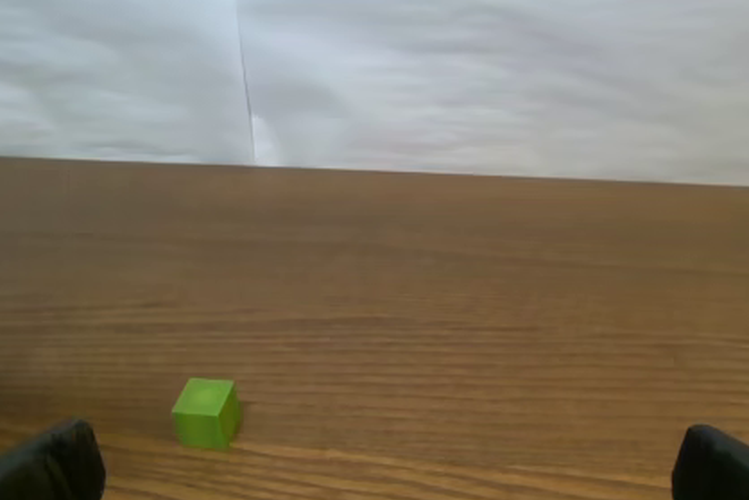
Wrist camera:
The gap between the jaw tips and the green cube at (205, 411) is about 22.9 cm.
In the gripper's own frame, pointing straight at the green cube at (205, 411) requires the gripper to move down.
